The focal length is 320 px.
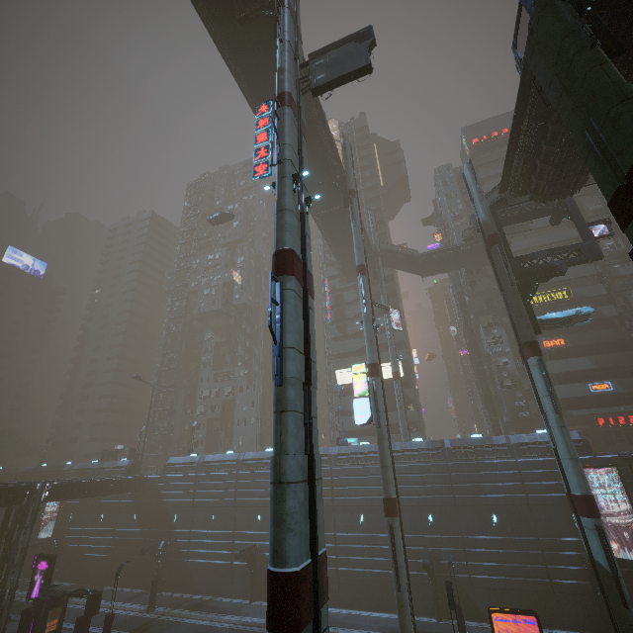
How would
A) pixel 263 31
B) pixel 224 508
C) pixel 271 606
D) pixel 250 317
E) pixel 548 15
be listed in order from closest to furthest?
1. pixel 271 606
2. pixel 548 15
3. pixel 263 31
4. pixel 224 508
5. pixel 250 317

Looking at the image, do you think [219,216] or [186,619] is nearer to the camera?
[186,619]

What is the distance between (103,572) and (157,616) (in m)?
15.6

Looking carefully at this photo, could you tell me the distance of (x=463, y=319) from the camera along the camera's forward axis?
52.8m

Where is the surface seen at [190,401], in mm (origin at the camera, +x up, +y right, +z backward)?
(-16591, -24740, -62094)

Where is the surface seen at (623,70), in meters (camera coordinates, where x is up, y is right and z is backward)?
(11.09, 13.86, -14.28)

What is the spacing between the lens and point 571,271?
139 feet

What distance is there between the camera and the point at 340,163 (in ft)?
113

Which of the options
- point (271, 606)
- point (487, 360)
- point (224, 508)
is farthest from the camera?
point (487, 360)

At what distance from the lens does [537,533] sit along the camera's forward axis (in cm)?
2705

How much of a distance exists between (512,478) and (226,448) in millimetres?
46463

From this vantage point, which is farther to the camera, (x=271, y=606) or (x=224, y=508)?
(x=224, y=508)

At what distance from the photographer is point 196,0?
21.8 m

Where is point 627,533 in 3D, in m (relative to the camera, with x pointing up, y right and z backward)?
(-17.18, 24.62, -25.05)

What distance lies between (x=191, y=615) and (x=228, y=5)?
5045cm

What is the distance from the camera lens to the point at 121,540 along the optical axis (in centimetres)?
4019

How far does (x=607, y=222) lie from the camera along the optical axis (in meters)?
23.9

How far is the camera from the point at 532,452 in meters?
29.6

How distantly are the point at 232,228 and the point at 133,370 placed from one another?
4196cm

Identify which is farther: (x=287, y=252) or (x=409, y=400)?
(x=409, y=400)

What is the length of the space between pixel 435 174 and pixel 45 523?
83849 millimetres

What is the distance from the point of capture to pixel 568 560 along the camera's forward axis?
83.6 ft

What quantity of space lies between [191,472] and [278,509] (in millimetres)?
40539
